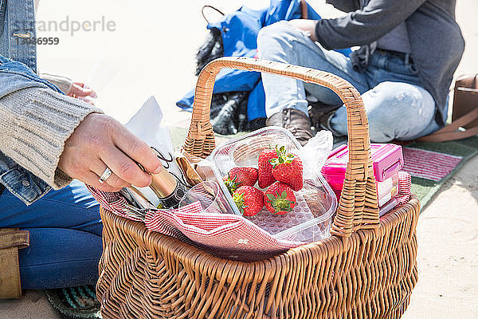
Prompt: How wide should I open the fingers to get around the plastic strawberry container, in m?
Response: 0.098 meters

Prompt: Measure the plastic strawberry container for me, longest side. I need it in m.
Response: 0.161 meters

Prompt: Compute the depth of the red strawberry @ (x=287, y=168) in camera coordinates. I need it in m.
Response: 0.879 meters

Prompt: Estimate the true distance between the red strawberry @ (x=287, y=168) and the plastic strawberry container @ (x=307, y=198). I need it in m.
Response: 0.050 meters

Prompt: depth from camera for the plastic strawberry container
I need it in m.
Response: 0.903 meters

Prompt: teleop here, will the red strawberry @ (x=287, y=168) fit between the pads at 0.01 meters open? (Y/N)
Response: N

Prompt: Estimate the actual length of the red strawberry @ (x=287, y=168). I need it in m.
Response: 0.058 meters

